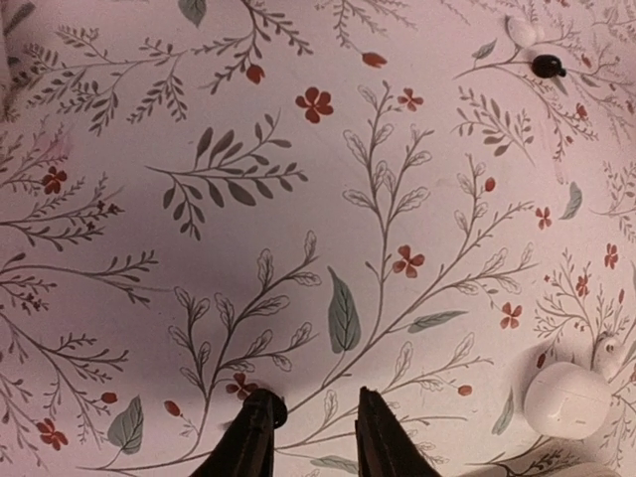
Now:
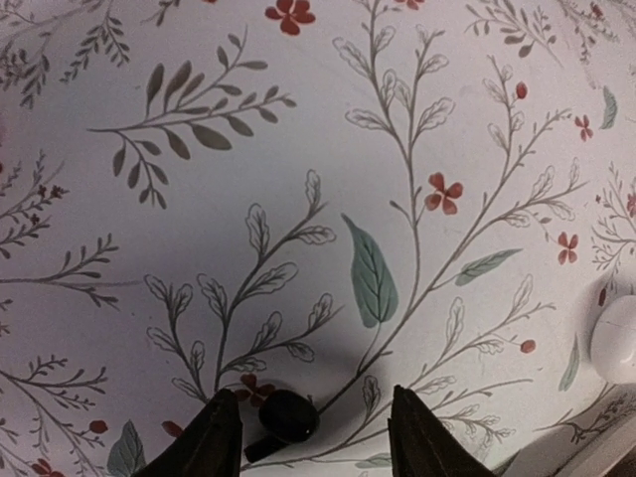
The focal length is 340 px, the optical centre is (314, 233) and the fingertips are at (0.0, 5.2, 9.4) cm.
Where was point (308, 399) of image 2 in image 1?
[282, 399]
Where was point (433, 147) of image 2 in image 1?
[406, 225]
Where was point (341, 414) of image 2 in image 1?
[305, 417]
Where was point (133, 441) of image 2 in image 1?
[136, 414]
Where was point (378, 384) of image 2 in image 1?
[336, 397]
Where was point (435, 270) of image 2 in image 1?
[393, 318]
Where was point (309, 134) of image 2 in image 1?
[314, 204]
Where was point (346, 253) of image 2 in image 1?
[327, 295]
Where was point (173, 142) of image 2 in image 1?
[212, 192]
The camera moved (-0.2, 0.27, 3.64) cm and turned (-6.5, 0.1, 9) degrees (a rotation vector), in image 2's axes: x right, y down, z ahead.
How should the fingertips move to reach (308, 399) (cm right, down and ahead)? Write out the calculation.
Match in image 1: (282, 399)
Lens distortion: too large to triangulate
Depth ≈ 10.0 cm
Right of the camera ≈ -0.2 cm
Down from the camera ≈ 5.3 cm
Offset = (right, down, depth) − fingertips = (-0.2, 5.3, 10.0) − (0.0, 5.2, 9.4) = (-0.2, 0.1, 0.6) cm
Between the fingers? yes
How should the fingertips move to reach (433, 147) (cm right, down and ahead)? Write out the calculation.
Match in image 1: (406, 225)
Lens distortion: too large to triangulate
Depth ≈ 10.3 cm
Right of the camera ≈ 3.8 cm
Down from the camera ≈ -2.8 cm
Offset = (right, down, depth) − fingertips = (3.8, -2.8, 10.3) − (0.0, 5.2, 9.4) = (3.8, -8.0, 0.9) cm
Between the fingers? no
